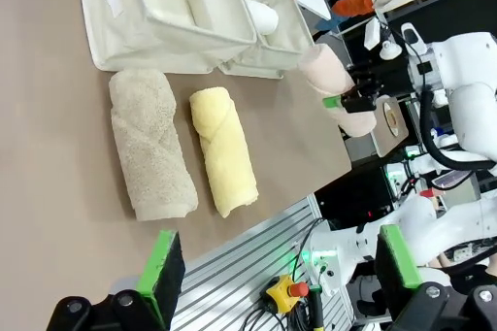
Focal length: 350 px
Determine whether the yellow towel located at (214,114) or the tan towel located at (160,185) is closer to the camera. tan towel
So how far away from us is the pinkish cream towel located at (321,67) in this picture (metres)? 0.62
The yellow towel located at (214,114), length end to end (metres)? 0.20
